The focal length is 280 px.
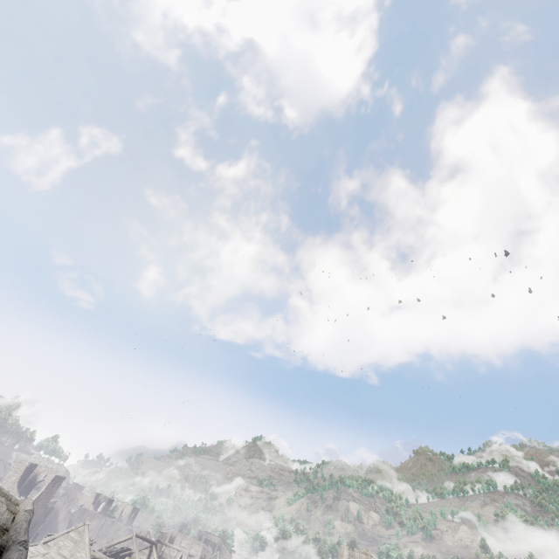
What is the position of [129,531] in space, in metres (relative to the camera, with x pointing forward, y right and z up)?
(70.81, -37.95, -63.84)

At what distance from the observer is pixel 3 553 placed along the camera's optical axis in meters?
7.51

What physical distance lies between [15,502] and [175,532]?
68.1 m

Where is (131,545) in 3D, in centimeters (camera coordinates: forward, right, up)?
(6938, -3675, -6601)

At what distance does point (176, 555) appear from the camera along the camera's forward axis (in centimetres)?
5350

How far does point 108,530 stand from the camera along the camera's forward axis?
230 feet

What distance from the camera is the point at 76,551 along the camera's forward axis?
2988cm

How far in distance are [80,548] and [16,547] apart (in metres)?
34.5

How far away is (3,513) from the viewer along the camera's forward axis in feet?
34.5

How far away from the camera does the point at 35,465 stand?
49.3m

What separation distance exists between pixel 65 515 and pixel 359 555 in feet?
237

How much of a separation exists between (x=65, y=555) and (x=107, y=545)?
374 inches

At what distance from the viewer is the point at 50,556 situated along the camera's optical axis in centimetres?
2956

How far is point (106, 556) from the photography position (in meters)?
36.5

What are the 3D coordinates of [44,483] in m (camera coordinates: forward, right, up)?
(48.50, -40.69, -35.39)

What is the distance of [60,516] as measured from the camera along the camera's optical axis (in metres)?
63.3

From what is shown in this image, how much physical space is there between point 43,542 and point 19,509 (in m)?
32.3

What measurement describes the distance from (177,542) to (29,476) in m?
30.8
